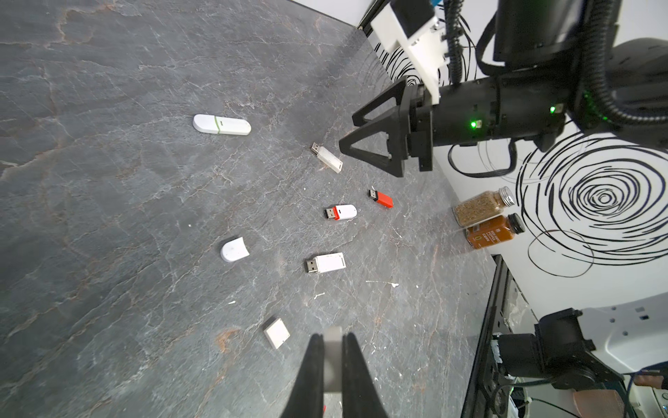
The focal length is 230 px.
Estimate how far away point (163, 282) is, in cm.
17.6
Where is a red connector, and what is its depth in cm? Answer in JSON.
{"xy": [383, 199], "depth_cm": 39.0}
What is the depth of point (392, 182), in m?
0.45
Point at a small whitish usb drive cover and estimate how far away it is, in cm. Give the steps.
Position in the image: (209, 124)
Edges: (193, 122), (250, 128)
Size in pixels = √((250 − 193)² + (128 − 122)²) = 57 px
True size ≈ 5.9 cm
Distance from the camera = focal length × true size / size in pixels = 230 × 5.9 / 57 = 23.8 cm
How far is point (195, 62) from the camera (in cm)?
26.8
